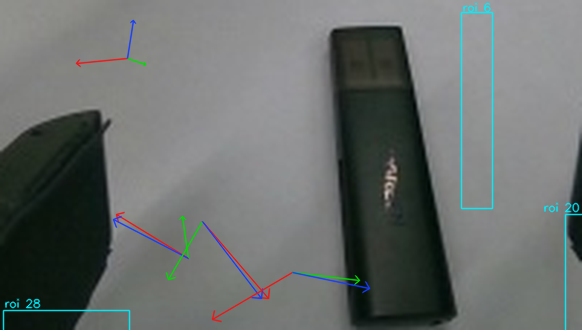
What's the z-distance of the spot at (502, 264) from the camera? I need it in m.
0.123 metres
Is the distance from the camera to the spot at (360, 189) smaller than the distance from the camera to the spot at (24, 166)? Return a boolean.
False
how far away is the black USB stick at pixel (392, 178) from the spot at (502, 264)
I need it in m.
0.027 metres
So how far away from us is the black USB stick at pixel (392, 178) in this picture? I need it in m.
0.121 metres
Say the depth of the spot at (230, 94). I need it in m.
0.134 metres
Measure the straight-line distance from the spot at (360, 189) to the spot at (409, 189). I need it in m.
0.009 metres
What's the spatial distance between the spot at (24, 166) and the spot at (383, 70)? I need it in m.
0.078 metres
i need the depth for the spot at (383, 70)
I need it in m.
0.130 metres
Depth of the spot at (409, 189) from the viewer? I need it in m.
0.120 metres
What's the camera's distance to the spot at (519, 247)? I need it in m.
0.125 metres
